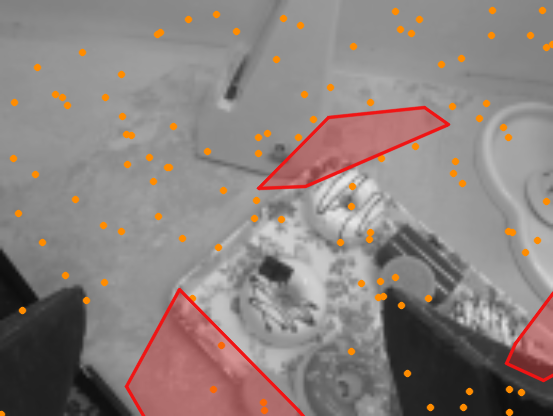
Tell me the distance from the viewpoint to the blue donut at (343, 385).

About 35.9cm.

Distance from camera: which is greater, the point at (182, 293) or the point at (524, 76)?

The point at (524, 76), I'd say.

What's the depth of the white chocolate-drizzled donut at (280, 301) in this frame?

Depth: 38.0cm.

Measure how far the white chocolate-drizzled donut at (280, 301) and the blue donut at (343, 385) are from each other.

Looks like 7.4cm.

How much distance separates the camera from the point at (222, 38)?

55.1cm or so.

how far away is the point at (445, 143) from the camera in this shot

Around 52.9cm.

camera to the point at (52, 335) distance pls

Estimated at 12.1cm.

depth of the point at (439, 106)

The point at (439, 106) sits about 55.3cm away.

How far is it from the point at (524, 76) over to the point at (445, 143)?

Somewhere around 17.3cm.

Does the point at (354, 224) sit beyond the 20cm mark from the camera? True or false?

True.

